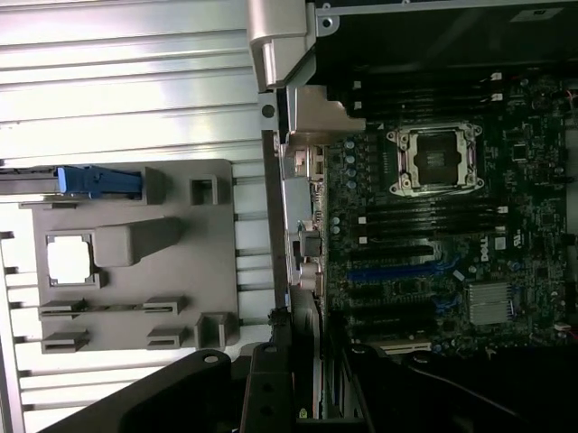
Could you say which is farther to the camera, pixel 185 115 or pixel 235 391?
pixel 185 115

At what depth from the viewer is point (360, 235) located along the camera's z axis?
14.33 inches

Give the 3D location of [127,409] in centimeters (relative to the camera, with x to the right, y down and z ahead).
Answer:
(-3.4, 4.1, 7.6)

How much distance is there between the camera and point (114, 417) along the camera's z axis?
0.07 m

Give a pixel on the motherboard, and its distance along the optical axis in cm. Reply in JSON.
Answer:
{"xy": [433, 225], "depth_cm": 37.7}

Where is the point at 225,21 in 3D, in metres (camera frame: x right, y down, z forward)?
(-0.067, -0.214, 0.378)

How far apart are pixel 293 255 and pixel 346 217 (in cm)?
15.9

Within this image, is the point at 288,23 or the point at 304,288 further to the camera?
the point at 288,23

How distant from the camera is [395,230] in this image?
14.78 inches

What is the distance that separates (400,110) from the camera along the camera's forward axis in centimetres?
36.8

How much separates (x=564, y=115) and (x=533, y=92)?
4.3cm

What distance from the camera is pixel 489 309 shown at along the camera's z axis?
1.245 feet

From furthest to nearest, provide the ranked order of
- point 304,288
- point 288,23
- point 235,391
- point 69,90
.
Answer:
point 69,90 > point 288,23 > point 304,288 > point 235,391

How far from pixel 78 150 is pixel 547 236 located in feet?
1.71

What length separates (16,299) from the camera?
39.7 centimetres

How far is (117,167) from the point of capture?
0.38m

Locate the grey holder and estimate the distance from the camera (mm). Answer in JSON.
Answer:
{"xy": [136, 289], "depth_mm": 391}

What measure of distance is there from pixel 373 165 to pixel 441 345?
0.21 meters

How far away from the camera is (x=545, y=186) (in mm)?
378
